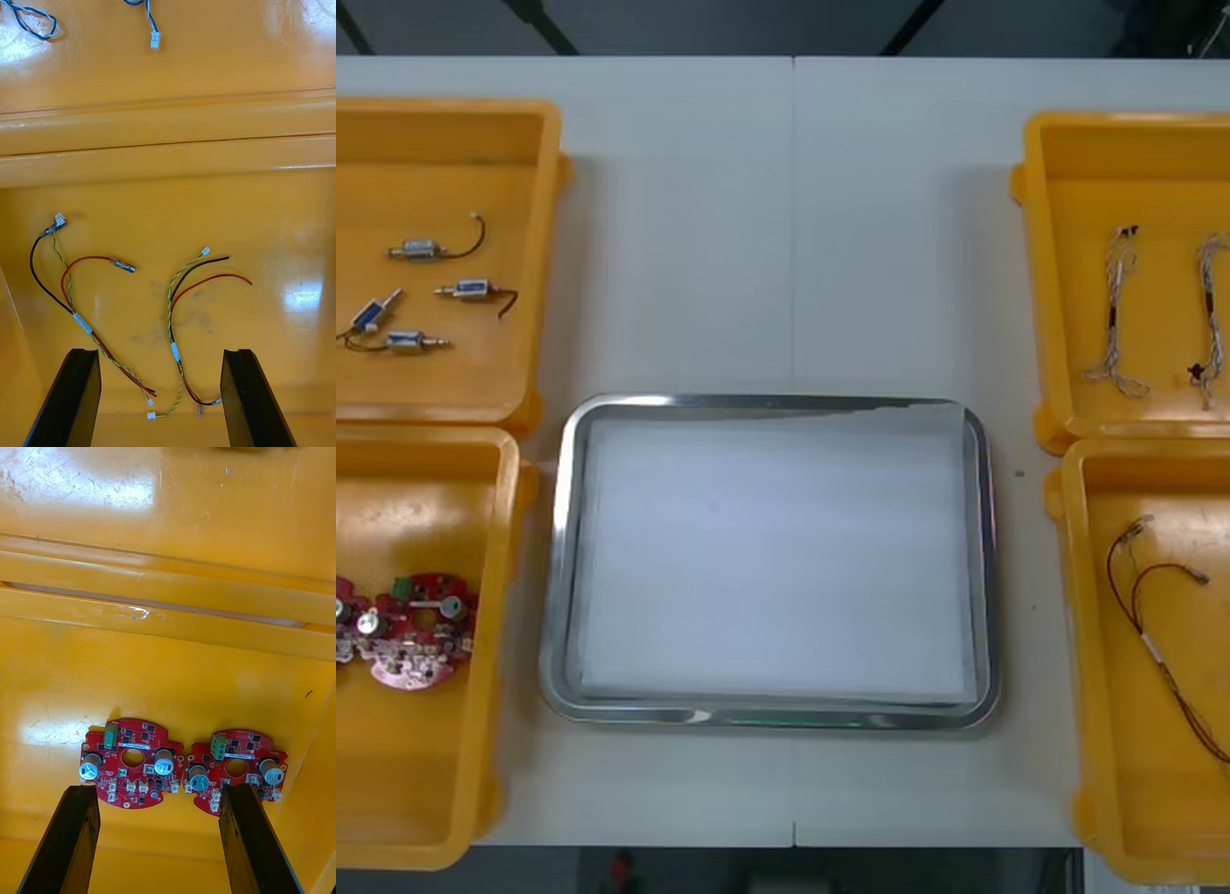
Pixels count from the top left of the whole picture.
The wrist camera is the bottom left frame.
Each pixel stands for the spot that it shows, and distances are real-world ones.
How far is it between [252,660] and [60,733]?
0.18 m

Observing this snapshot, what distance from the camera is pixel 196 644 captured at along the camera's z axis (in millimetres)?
209

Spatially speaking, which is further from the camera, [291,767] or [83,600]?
[291,767]

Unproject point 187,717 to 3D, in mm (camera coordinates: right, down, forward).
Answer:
(22, 45, 233)

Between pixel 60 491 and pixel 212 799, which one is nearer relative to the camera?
pixel 60 491

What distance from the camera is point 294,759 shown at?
247mm

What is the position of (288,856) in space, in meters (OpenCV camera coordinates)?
(0.119, 0.181, 0.255)

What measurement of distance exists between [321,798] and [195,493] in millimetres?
248

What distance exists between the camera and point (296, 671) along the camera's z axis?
8.45 inches

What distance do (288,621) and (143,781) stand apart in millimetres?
185

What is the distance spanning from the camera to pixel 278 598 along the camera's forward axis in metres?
0.13

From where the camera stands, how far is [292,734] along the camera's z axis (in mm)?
237

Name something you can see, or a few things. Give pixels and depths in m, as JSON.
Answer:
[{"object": "boards", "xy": [132, 762], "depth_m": 0.248}]

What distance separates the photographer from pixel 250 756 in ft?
0.79

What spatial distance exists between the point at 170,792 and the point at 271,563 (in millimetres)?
221

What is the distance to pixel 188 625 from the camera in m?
0.14

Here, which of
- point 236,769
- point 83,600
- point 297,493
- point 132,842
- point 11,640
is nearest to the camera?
point 83,600

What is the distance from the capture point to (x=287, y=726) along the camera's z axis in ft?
0.77
